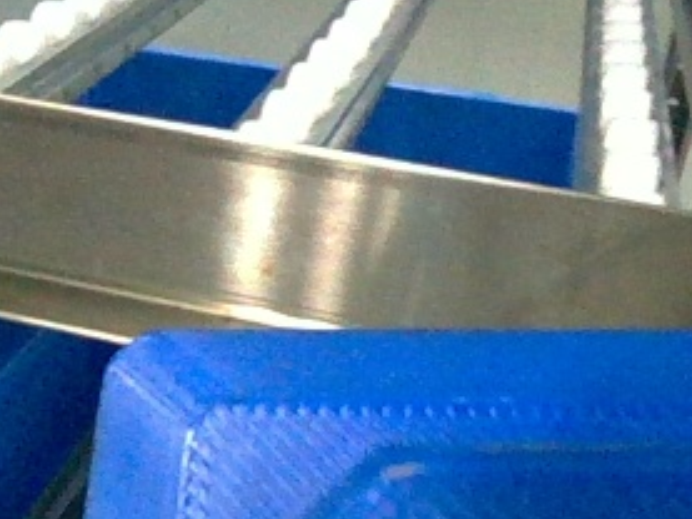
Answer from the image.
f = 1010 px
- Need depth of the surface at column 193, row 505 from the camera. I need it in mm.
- 70 mm
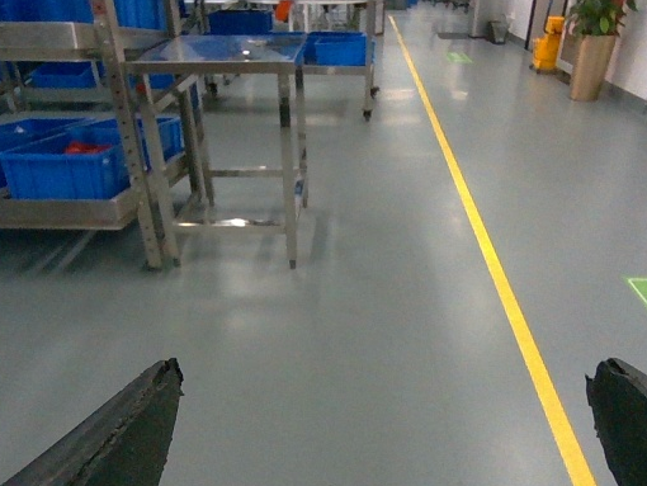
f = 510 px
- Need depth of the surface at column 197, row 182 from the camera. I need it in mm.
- 2492 mm
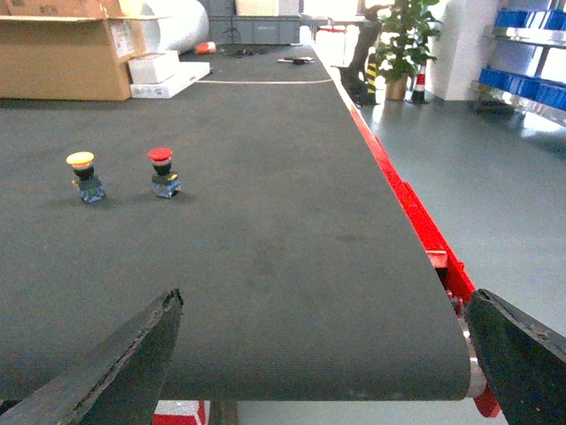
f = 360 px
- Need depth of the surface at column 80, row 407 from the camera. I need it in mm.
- 61 mm
